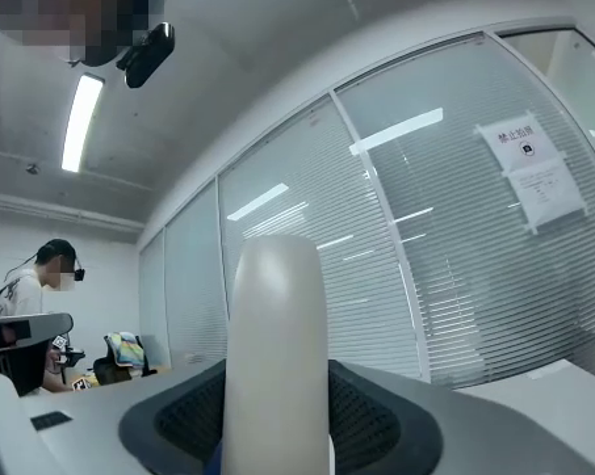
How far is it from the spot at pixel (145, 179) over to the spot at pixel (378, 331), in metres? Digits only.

3.605

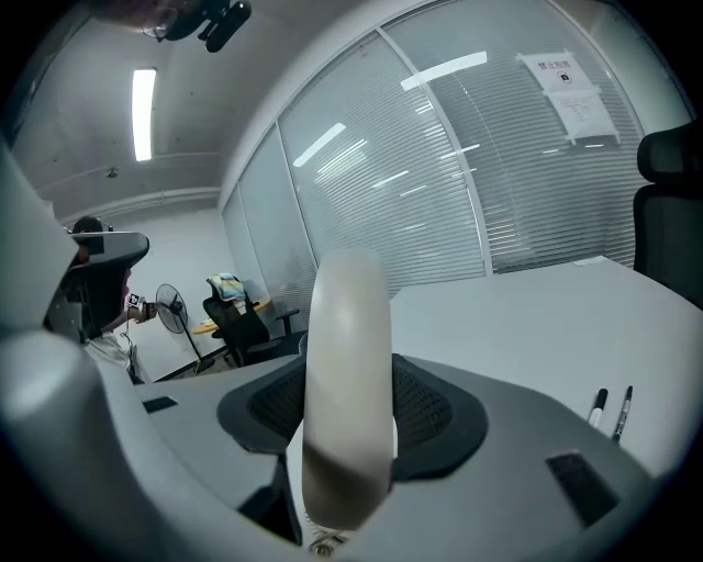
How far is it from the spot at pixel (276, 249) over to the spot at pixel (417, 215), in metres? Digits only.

1.349

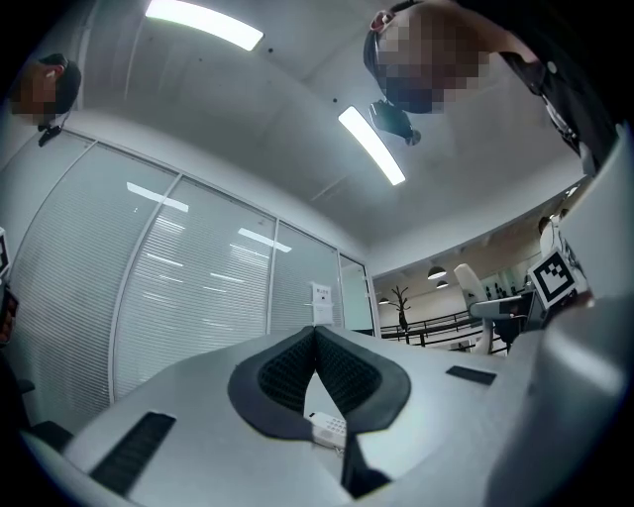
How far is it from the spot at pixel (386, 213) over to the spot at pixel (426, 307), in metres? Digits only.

4.864

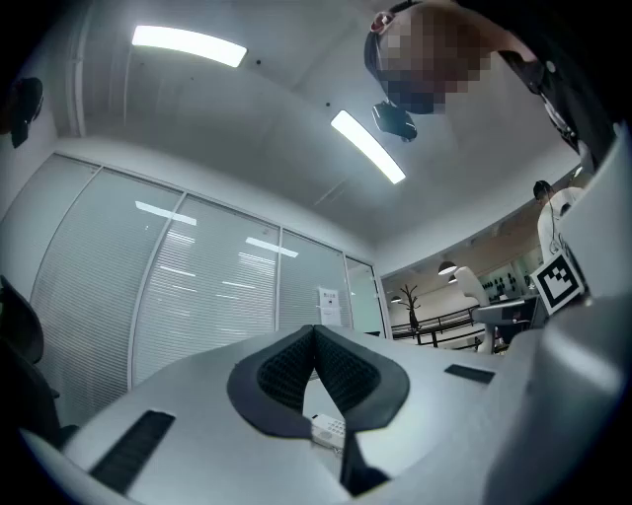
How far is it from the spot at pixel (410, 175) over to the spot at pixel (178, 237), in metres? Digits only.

3.431

